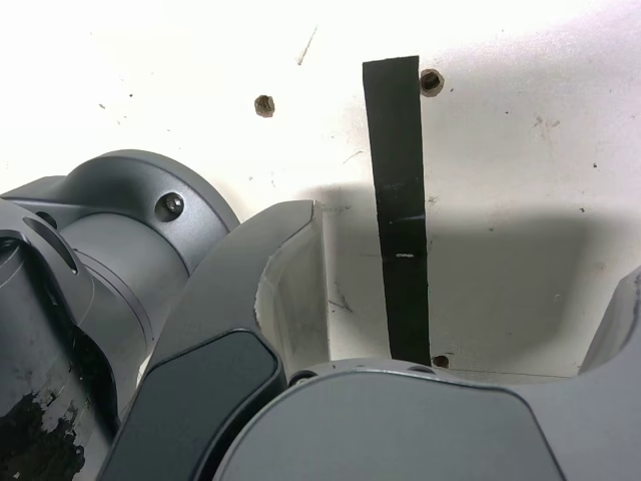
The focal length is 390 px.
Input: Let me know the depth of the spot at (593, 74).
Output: 5.0 inches from the camera.
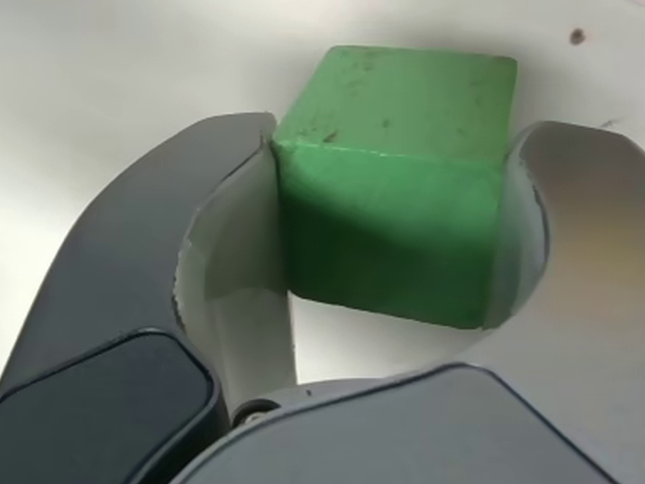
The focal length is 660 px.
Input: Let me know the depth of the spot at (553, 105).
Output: 9.1 inches from the camera.
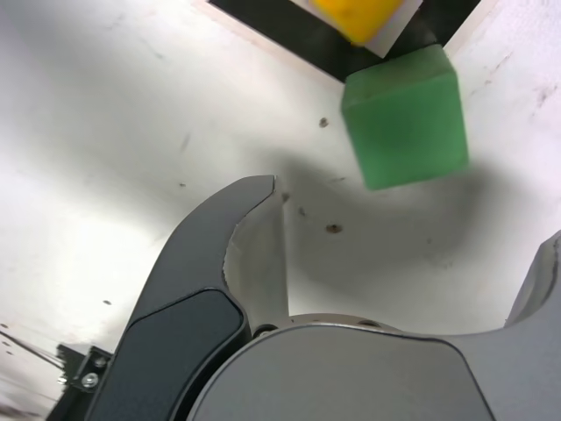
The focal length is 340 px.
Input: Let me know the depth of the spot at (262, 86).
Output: 6.6 inches from the camera.
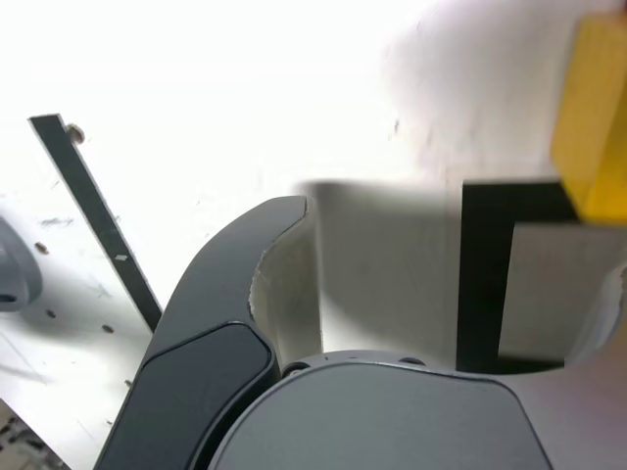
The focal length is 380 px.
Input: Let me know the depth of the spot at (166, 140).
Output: 6.4 inches from the camera.
